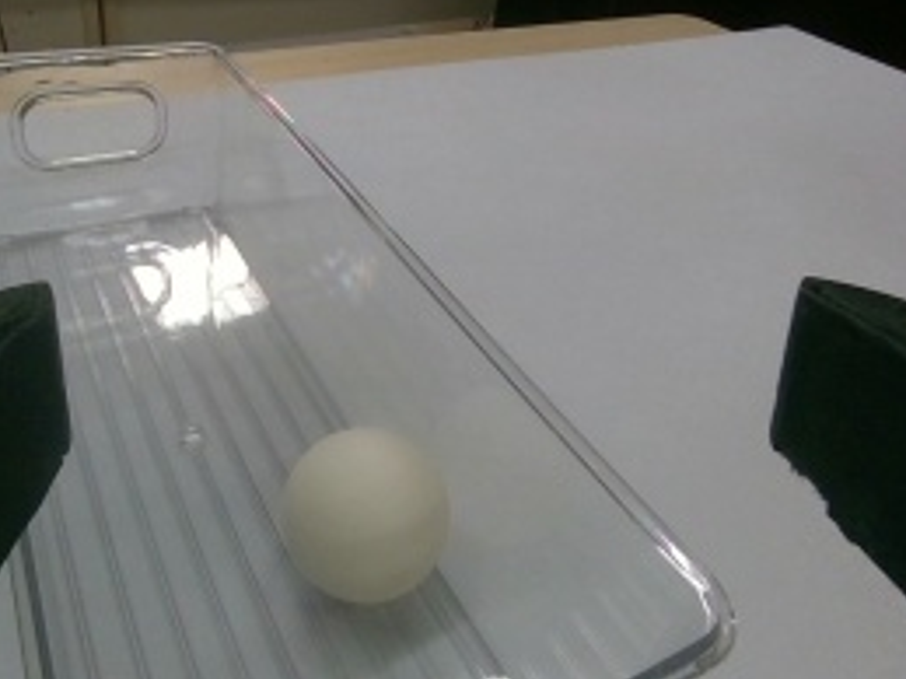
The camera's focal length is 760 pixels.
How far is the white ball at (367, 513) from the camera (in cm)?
16.3
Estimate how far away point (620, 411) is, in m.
0.26
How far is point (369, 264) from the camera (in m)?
0.21
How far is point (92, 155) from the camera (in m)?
0.30
